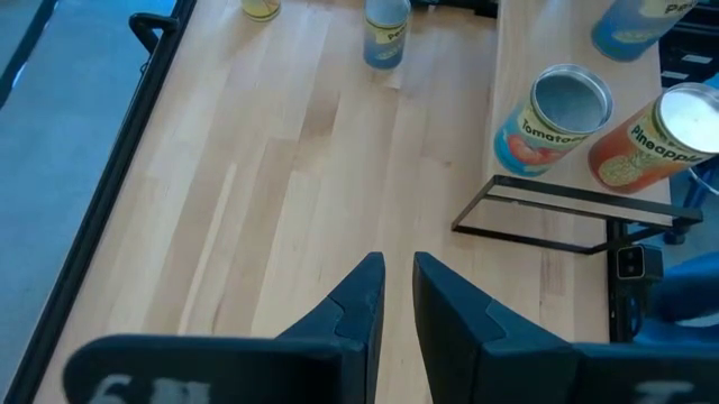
Aiming the tool tip at the can at [563, 112] without moving forward requires 6 inches to the right and 1 inch up.
The lateral offset of the bare silver lid at [688, 111] from the gripper fingertips is 11 inches to the right.
Only counting the approach direction, the bare silver lid at [688, 111] is forward of the fingertip plane by 9 inches.
Ignoring sideways offset, the can at [563, 112] is ahead of the fingertips along the gripper's pointing direction by 9 inches.
